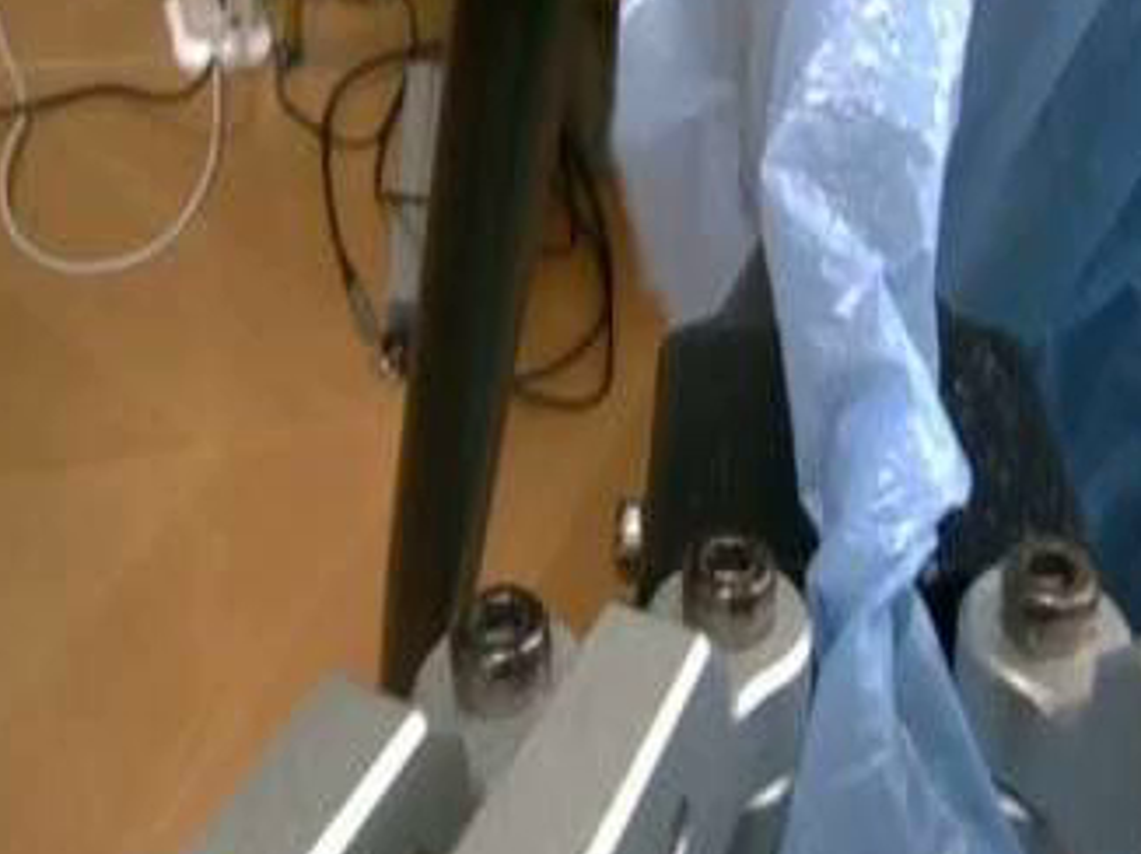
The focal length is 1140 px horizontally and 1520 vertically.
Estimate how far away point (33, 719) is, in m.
0.831
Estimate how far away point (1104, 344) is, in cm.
20.3
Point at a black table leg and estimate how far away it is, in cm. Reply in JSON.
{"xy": [502, 82], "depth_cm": 39.0}
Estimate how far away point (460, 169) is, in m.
0.420
